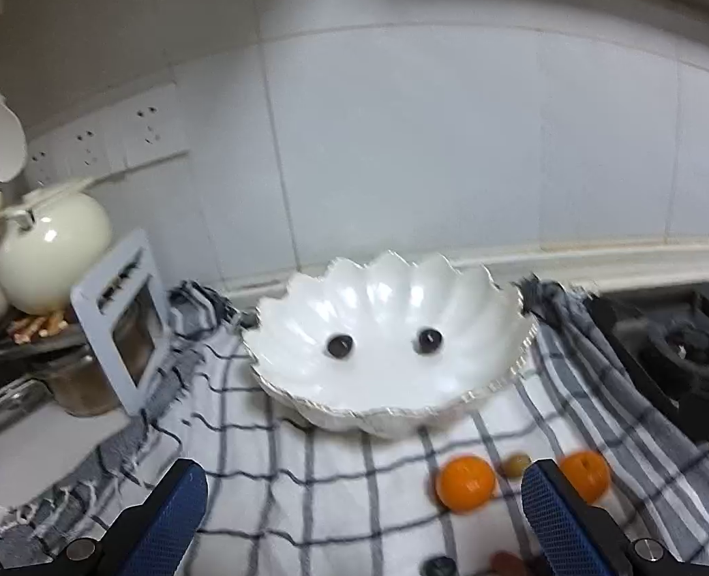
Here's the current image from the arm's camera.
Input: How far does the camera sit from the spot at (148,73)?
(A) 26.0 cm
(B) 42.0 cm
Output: B
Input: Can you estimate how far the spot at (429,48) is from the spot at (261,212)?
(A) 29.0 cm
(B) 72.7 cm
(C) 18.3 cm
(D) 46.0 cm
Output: A
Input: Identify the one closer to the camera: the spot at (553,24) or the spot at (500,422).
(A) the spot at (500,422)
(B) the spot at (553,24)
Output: A
